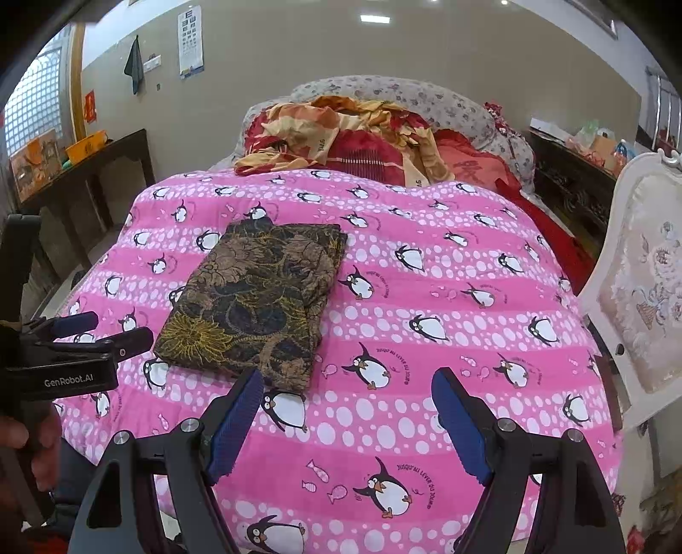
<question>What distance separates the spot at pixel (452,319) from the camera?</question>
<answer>350 mm</answer>
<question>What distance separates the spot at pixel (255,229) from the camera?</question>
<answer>430 mm</answer>
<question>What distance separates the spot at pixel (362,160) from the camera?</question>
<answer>787 mm</answer>
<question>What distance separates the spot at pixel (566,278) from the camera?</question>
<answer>454 mm</answer>
